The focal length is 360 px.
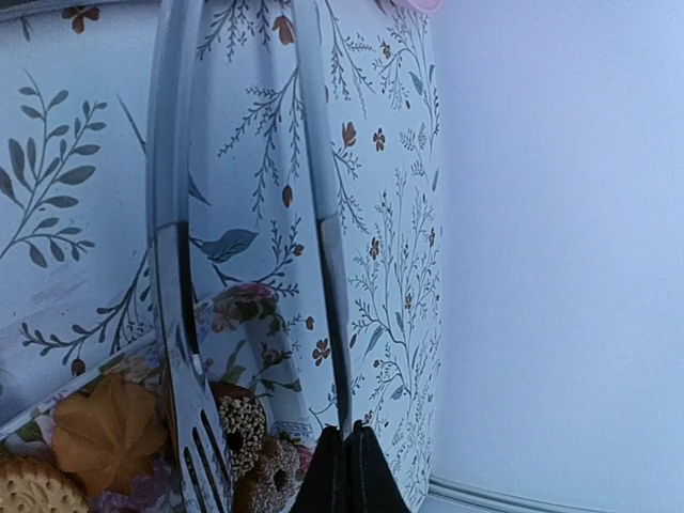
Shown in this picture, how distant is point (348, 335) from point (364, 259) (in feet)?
0.165

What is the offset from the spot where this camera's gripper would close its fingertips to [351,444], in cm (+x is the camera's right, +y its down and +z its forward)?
(0.1, -0.6, -1.3)

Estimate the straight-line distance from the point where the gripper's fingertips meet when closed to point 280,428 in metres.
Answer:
0.090

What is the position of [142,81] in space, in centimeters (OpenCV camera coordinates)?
(-6.4, -5.5, 9.6)

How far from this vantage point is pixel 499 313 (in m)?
0.417

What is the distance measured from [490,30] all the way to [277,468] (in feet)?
1.323

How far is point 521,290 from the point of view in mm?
391

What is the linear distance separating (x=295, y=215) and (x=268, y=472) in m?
0.122

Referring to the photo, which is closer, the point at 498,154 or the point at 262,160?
the point at 262,160

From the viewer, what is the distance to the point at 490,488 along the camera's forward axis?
1.763ft

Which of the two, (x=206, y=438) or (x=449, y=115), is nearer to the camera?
(x=206, y=438)

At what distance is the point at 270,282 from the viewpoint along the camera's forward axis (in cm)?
16.2

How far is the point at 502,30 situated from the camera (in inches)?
11.58

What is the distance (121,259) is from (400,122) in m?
0.223

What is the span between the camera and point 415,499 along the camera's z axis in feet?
1.569

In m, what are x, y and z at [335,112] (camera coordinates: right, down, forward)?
(-0.004, -0.078, 0.190)

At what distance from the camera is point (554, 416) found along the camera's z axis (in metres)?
0.422

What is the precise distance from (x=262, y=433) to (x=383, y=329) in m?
0.156

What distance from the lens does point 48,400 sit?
7.4cm

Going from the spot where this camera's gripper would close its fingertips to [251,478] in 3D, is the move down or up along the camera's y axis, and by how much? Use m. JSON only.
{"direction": "down", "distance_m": 0.046}

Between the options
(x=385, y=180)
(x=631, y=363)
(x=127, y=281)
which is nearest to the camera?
(x=127, y=281)

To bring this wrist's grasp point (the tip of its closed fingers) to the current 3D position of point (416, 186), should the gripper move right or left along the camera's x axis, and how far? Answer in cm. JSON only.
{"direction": "right", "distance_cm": 6.1}

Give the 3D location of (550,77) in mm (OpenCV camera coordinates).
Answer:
(205, -175, 291)

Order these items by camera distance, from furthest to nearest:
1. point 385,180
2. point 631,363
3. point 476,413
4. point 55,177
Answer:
point 476,413 → point 631,363 → point 385,180 → point 55,177

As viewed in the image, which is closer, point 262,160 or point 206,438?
point 206,438

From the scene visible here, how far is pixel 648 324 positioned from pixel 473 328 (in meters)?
0.226

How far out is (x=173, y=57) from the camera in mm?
103
